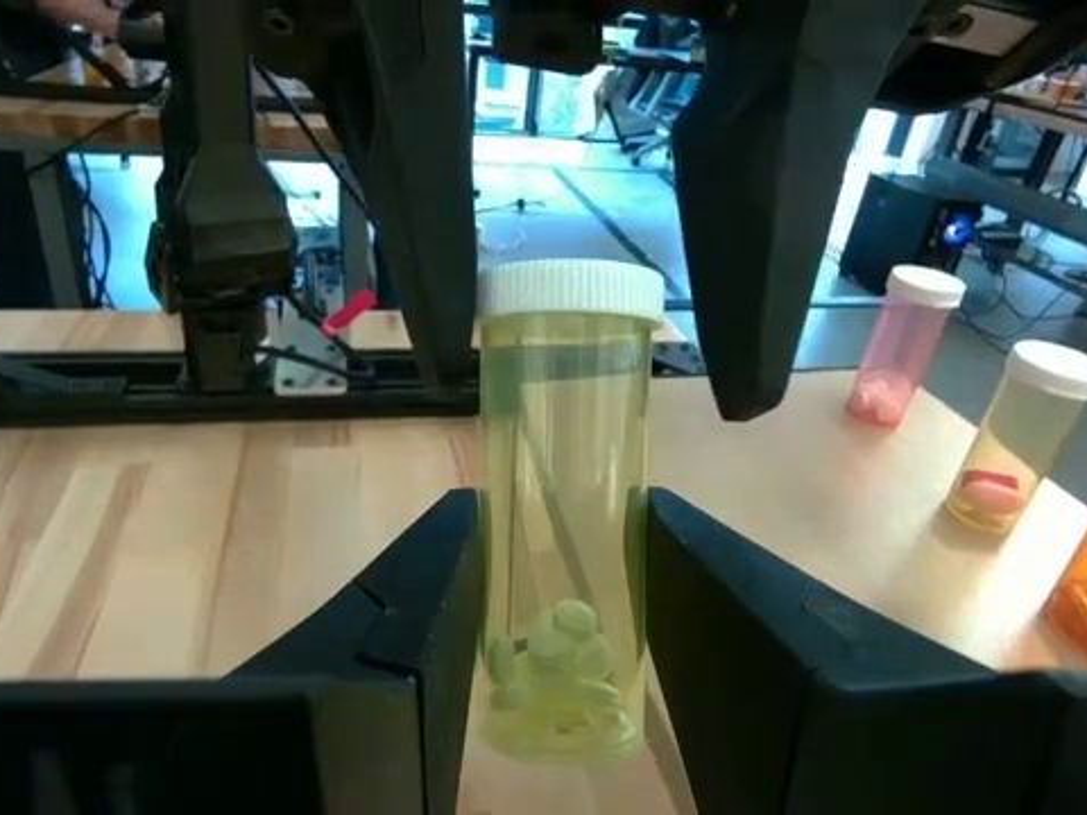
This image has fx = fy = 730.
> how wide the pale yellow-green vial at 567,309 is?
0.9 inches.
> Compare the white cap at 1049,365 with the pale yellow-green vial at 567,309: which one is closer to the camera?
The pale yellow-green vial.
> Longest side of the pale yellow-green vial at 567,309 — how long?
2.5 inches.
